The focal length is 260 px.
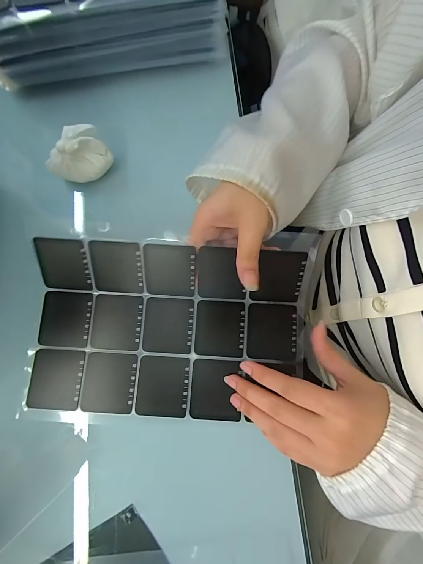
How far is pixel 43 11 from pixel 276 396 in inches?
17.20

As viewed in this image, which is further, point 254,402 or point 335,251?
point 335,251

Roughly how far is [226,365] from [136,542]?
0.558 ft

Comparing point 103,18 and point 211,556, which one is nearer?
point 211,556

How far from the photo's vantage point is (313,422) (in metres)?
0.201

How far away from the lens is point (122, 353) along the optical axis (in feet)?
0.867

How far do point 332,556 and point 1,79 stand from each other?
3.151 feet

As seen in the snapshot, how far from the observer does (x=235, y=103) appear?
377 mm

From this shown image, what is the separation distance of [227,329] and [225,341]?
0.038ft

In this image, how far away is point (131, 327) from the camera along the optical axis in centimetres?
26.8

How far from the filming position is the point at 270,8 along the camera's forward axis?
62.1 cm

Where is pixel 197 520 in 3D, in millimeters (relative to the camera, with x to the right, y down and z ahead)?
(-13, 222, 242)

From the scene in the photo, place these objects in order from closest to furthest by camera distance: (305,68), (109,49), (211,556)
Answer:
(211,556) < (305,68) < (109,49)

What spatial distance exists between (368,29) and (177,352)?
0.360m

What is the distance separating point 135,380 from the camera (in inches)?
10.18

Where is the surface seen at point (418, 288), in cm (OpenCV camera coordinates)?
(16.3, 0.5, 20.5)

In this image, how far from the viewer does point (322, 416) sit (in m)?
0.198

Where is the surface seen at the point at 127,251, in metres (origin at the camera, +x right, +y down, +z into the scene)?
(-0.081, -0.030, 0.250)

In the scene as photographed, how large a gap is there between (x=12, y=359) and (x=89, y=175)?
0.917 feet

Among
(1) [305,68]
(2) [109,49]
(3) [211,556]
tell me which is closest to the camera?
(3) [211,556]

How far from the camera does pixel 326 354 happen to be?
238mm

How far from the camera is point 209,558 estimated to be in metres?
0.227

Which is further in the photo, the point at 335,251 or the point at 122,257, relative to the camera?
the point at 335,251
